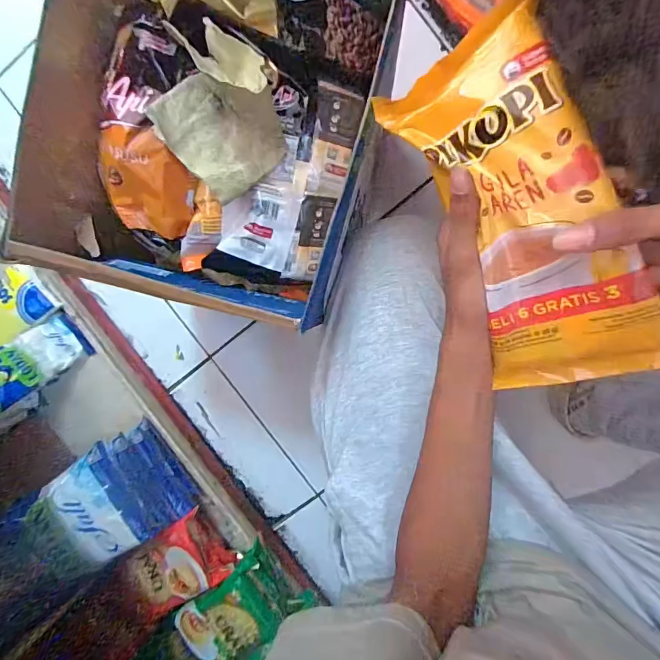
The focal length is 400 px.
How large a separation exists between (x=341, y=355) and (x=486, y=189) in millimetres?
202

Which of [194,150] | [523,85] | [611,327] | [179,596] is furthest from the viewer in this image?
[179,596]

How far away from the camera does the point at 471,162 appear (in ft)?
0.856

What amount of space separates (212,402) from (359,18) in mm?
581

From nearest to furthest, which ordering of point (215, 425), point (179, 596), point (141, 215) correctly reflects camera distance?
point (141, 215)
point (179, 596)
point (215, 425)

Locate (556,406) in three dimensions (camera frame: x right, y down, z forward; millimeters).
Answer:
(350, 119, 620)

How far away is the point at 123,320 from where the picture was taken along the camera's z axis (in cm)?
70.2

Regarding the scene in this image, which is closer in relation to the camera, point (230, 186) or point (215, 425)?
point (230, 186)

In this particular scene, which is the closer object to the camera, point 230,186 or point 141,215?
point 230,186

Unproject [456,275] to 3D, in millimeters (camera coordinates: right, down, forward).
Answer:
(91, -39, 288)

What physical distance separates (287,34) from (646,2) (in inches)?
10.32

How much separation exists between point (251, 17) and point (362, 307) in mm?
261

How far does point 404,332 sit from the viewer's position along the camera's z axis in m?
0.367

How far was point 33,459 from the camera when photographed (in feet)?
2.206

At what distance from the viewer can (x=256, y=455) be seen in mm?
718

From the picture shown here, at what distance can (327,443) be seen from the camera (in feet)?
1.370

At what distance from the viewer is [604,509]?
14.15 inches

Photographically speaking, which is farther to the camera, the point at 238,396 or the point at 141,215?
the point at 238,396

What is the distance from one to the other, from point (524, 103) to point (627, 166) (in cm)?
6.9

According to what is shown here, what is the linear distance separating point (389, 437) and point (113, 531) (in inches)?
15.71

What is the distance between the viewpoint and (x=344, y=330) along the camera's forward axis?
398 millimetres

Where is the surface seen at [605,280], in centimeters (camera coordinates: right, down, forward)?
(16.8, -3.0, 24.4)

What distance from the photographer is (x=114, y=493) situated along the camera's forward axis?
0.523 metres
